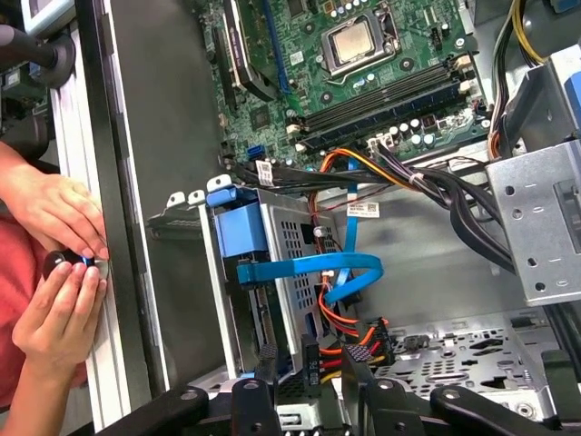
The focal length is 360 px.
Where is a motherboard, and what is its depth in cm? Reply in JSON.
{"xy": [318, 76], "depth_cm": 34.6}
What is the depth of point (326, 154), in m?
0.33
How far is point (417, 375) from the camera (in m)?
0.22
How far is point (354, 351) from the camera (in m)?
0.14
